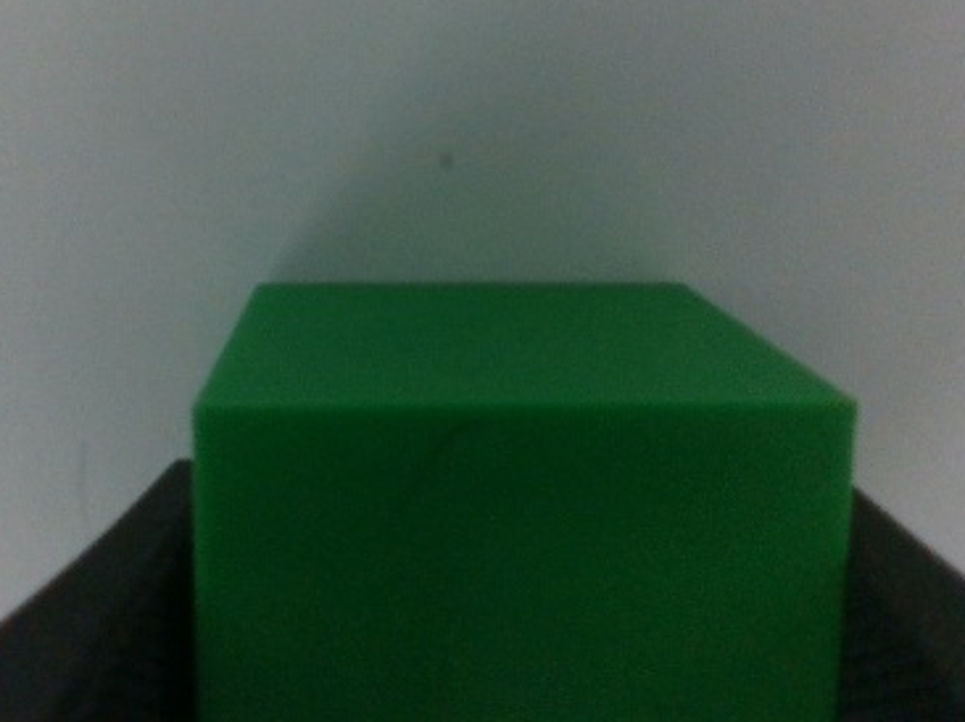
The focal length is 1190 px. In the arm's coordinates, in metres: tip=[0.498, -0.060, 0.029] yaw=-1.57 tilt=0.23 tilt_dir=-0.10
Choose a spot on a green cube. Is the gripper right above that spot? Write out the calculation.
Green cube: pixel (523, 499)
Going straight down, the gripper lands at: (494, 563)
Error right in the picture ≈ 0.000 m
Error up in the picture ≈ 0.014 m
Picture right, in the arm's axes = (cos(yaw), sin(yaw)) = (cos(-1.57), sin(-1.57)) = (0.001, -1.000)
Picture up, in the arm's axes = (-sin(yaw), cos(yaw)) = (1.000, 0.001)
Move = error right × picture right + error up × picture up = 0.000 × (0.001, -1.000) + 0.014 × (1.000, 0.001) = (0.014, 0.000) m
New position = tip + move = (0.498, -0.060) + (0.014, 0.000) = (0.512, -0.060) m
Length of the move = √(0.014² + 0.000²) = 0.014 m
Lined up (within 0.02 m)? 0.014 < 0.02, so yes
